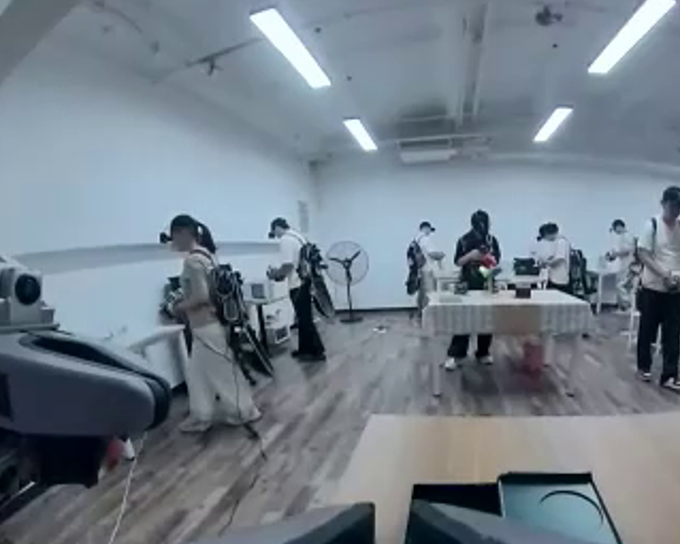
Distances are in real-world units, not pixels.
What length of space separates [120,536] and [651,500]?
2.02m

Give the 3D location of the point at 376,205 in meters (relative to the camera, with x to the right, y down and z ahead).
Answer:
(0.628, -1.192, 5.841)

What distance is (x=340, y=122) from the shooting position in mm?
5033

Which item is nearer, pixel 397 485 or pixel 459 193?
pixel 397 485

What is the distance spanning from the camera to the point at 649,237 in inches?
79.11

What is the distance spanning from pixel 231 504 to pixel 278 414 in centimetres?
102.7

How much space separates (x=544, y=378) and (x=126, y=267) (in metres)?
3.79

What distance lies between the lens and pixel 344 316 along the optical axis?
5978 millimetres

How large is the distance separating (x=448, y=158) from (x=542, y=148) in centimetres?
157.4

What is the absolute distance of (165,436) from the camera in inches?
83.52

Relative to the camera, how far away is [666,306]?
1.88m

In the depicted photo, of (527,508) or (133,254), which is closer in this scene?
(527,508)

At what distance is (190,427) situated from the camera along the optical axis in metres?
2.20

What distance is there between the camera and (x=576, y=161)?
15.151ft

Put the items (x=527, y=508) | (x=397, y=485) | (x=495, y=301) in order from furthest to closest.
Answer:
(x=495, y=301) → (x=397, y=485) → (x=527, y=508)

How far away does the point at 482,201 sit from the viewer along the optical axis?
526.3 centimetres

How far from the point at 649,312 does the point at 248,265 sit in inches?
178.91

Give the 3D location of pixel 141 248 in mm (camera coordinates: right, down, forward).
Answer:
(-1825, -275, 2873)

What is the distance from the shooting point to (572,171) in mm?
4781

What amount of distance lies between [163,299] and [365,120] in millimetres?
3910

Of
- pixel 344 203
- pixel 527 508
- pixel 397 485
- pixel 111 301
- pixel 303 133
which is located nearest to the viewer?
pixel 527 508

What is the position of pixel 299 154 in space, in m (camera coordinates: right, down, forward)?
(-0.735, -2.089, 5.847)

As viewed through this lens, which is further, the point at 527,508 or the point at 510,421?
the point at 510,421
